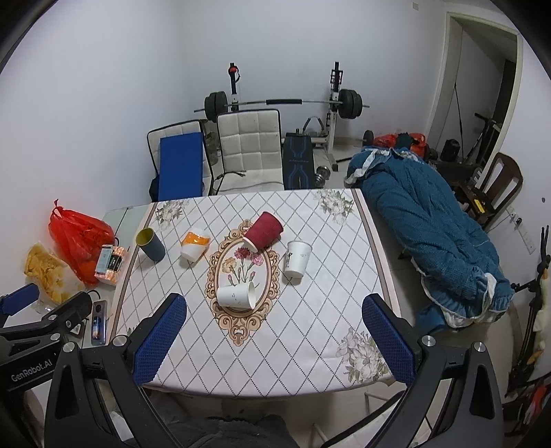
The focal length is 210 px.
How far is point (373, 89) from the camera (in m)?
1.839
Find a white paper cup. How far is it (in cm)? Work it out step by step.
Pixel: (298, 258)
Edges: (295, 277), (301, 241)
Size in the image = sqrt((301 - 295)^2 + (277 - 241)^2) = 36 px
True size ≈ 10.2 cm
Distance from the camera = focal length * true size / size in the image = 210 * 10.2 / 36 = 59.5 cm
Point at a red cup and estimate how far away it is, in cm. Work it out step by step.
Pixel: (263, 230)
Edges: (248, 249), (277, 219)
Size in the image = sqrt((277 - 248)^2 + (249 - 219)^2) = 42 px
True size ≈ 12.7 cm
Distance from the camera = focal length * true size / size in the image = 210 * 12.7 / 42 = 63.5 cm
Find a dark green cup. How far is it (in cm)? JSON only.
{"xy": [151, 244], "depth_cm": 58.6}
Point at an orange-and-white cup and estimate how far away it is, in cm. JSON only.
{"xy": [195, 244], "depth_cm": 62.1}
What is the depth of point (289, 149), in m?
2.054
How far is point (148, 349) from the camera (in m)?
0.069
